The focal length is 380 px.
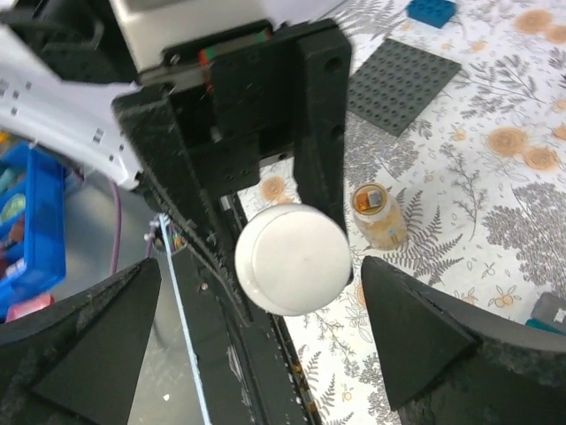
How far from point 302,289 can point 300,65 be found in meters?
0.092

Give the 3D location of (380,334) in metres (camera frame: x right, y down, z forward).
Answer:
(0.032, 0.040, 0.127)

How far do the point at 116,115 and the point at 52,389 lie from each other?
0.326ft

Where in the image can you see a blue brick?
[432, 11]

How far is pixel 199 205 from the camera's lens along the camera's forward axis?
0.566 ft

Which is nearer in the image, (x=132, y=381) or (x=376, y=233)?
(x=132, y=381)

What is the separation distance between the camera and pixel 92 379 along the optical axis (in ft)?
0.288

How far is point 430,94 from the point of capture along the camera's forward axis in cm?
52.5

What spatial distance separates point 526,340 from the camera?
0.228ft

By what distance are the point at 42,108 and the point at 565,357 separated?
487 millimetres

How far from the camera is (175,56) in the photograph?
0.507ft

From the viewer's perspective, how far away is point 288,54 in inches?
6.35

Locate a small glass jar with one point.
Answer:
[378, 217]

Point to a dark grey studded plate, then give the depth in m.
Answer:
(404, 84), 0.546 m

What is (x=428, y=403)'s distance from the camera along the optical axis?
0.091m

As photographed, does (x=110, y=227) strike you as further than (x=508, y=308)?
Yes

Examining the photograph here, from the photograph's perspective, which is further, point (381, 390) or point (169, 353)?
point (169, 353)

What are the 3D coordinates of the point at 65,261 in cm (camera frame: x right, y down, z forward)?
(-41.5, 9.3, 70.0)

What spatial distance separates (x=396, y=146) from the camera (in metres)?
0.521

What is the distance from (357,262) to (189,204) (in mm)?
339
